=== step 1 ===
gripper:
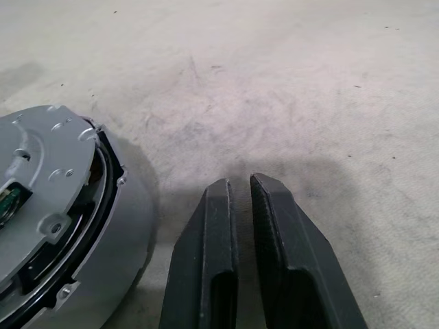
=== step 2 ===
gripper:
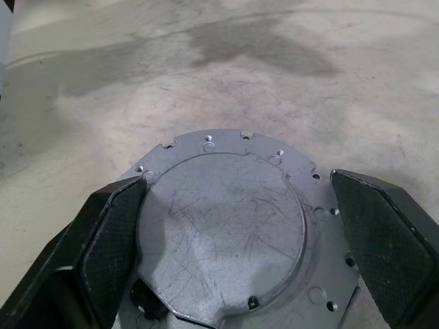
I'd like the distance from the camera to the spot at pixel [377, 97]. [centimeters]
15.7
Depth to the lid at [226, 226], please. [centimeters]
8.7
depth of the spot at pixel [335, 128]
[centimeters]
14.7
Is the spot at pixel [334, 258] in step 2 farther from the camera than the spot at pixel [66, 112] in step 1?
No.
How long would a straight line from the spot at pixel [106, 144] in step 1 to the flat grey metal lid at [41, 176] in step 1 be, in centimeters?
2.5
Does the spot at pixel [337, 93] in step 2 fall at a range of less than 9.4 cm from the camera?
No.
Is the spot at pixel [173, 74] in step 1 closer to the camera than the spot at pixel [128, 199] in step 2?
No.
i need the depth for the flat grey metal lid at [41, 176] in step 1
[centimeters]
8.3
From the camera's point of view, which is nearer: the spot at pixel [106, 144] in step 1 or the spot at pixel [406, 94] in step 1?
spot at pixel [106, 144] in step 1
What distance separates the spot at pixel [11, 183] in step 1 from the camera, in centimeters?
7.6
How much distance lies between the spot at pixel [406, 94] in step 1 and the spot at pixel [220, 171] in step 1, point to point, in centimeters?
9.6
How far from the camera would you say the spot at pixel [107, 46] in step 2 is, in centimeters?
22.1
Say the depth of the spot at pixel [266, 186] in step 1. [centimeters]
8.6
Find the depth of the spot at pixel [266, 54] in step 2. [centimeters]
19.4
